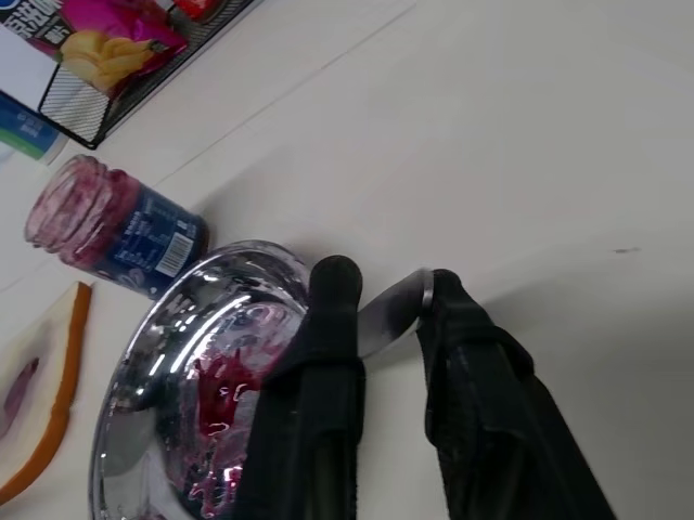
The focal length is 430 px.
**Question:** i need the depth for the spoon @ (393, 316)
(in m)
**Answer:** roughly 0.094 meters

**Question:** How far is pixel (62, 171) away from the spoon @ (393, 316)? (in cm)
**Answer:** roughly 21.5 centimeters

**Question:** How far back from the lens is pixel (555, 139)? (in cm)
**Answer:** roughly 15.8 centimeters

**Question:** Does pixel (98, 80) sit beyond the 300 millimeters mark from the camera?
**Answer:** yep

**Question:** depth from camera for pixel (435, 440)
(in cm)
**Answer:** roughly 7.8 centimeters

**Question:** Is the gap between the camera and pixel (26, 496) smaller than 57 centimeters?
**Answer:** yep

